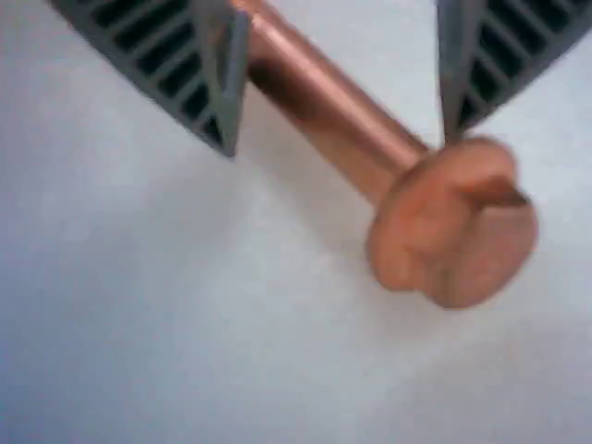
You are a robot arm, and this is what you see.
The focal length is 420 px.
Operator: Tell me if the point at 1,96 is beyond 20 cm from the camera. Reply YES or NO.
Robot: NO
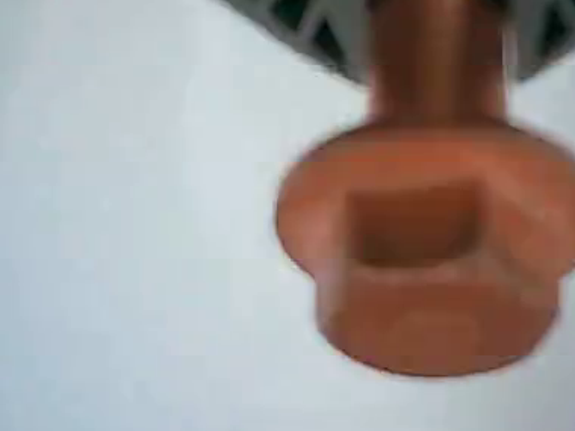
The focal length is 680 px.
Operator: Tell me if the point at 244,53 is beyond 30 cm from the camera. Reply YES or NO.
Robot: NO
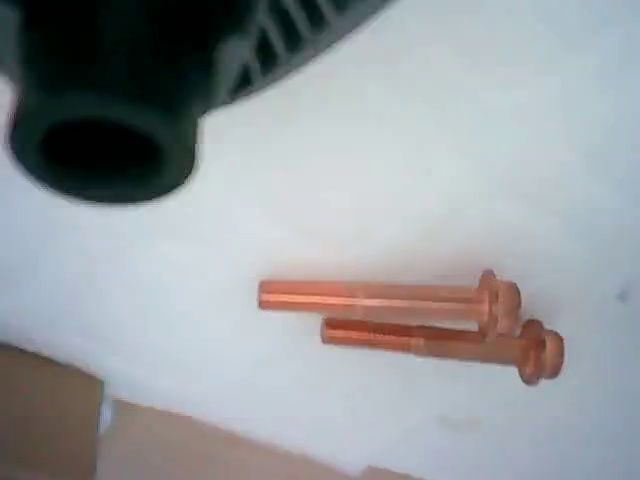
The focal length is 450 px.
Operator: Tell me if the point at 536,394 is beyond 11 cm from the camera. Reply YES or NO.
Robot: YES
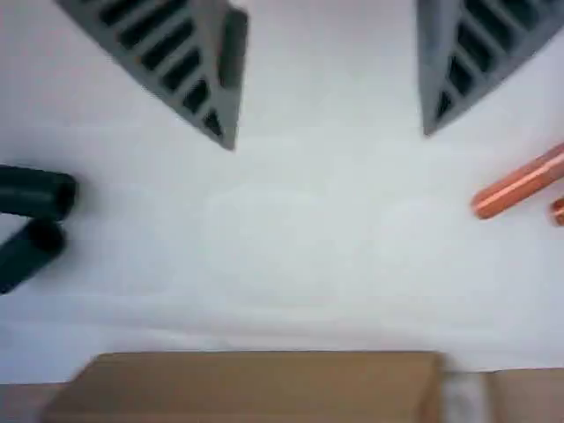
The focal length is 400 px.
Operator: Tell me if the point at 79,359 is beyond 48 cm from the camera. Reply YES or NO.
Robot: NO
